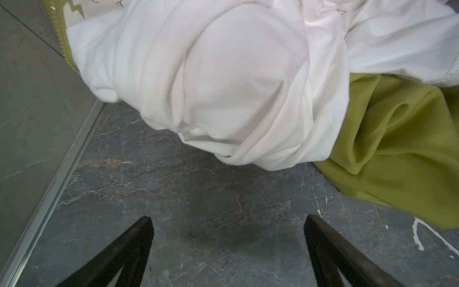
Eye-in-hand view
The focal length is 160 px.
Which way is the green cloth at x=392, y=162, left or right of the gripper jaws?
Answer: right
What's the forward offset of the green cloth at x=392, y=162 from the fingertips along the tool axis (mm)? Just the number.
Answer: 33
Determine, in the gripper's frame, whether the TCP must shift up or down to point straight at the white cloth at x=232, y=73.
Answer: up
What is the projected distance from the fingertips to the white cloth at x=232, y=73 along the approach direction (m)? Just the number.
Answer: 0.02
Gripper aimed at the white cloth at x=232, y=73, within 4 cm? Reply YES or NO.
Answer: NO
